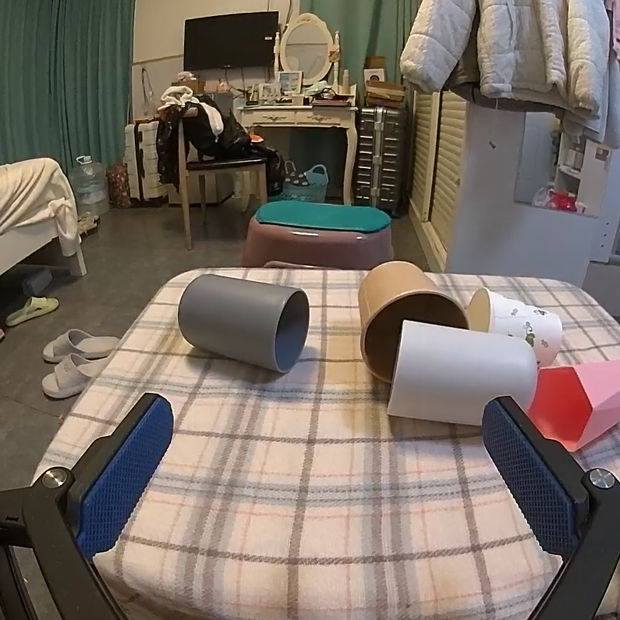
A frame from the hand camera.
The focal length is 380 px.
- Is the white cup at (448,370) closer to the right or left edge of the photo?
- right
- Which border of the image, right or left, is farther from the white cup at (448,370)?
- left
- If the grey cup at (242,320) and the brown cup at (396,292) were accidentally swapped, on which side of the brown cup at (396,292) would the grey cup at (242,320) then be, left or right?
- right
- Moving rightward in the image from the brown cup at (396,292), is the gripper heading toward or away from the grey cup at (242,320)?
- away from
